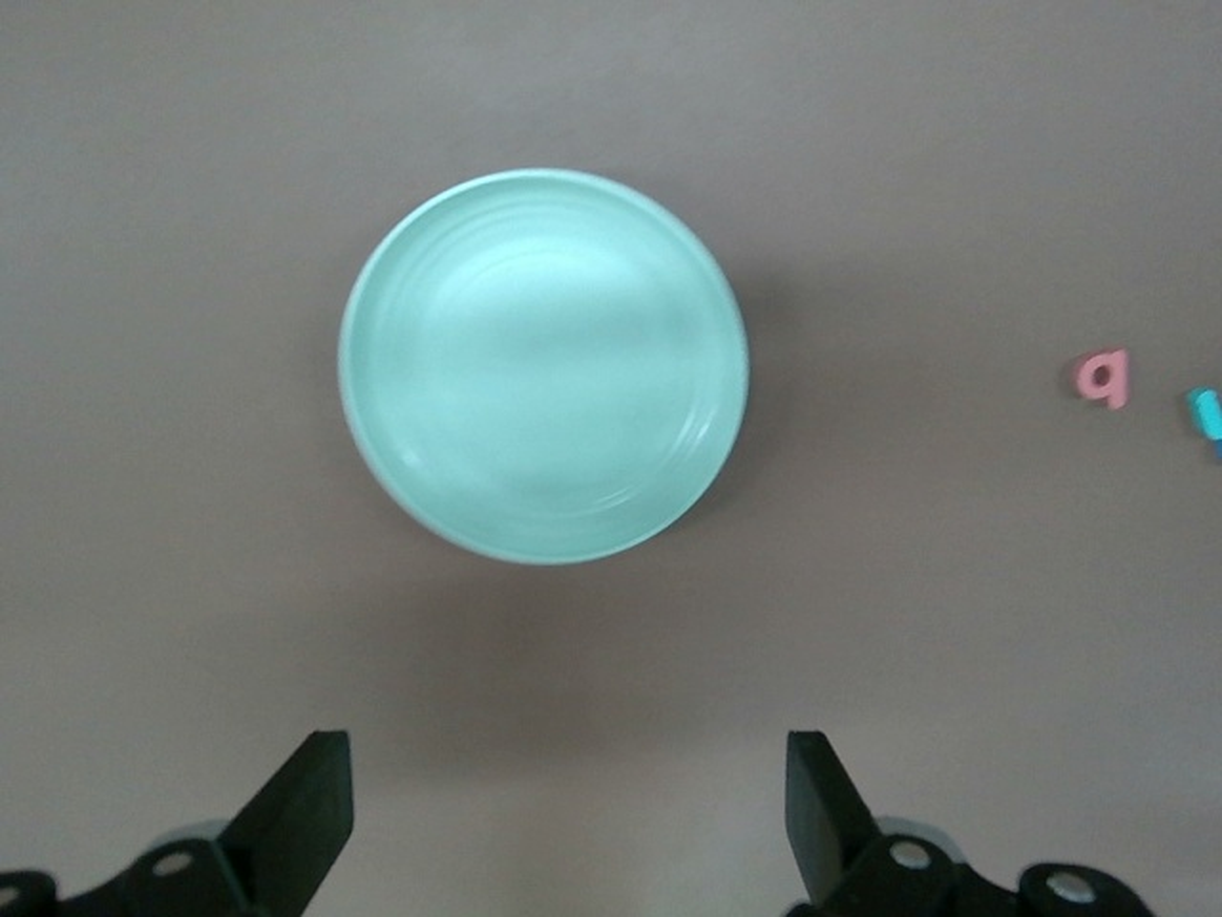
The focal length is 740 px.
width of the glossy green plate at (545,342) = 19.6 cm
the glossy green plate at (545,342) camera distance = 37.4 cm
